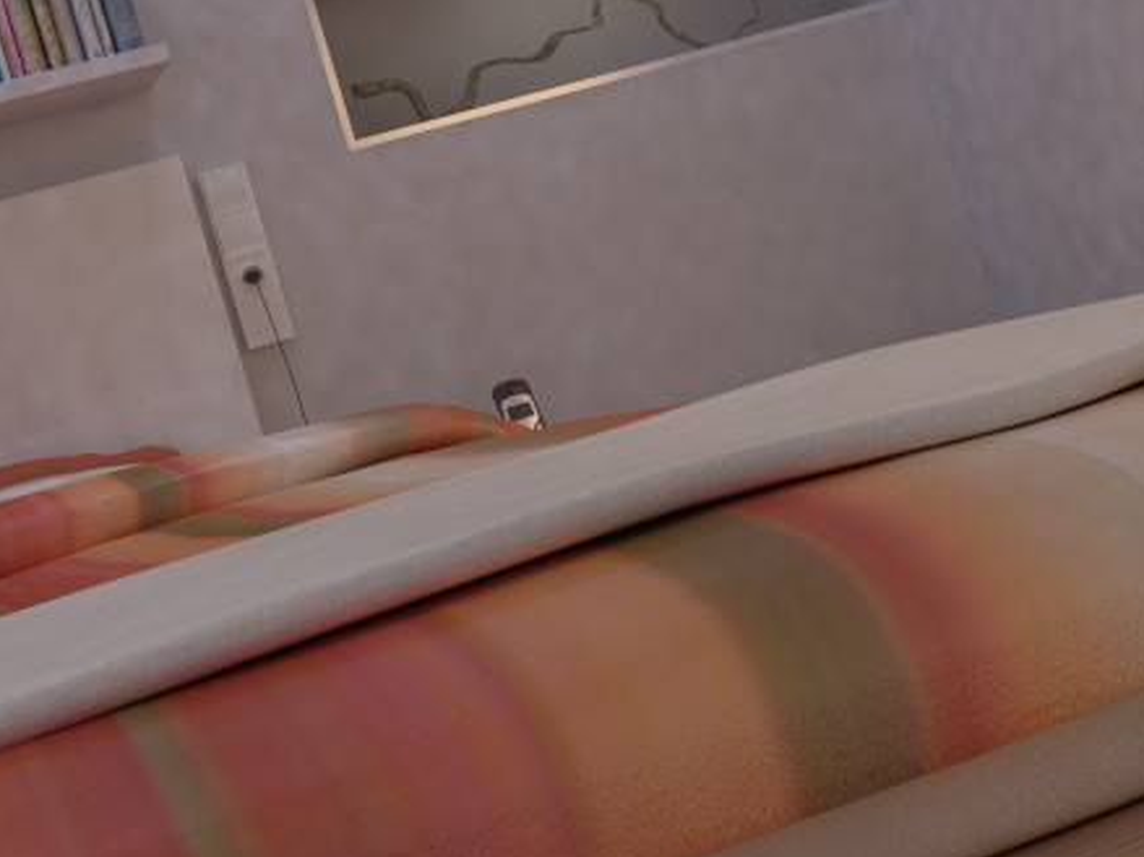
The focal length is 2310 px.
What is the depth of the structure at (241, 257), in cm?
364.1
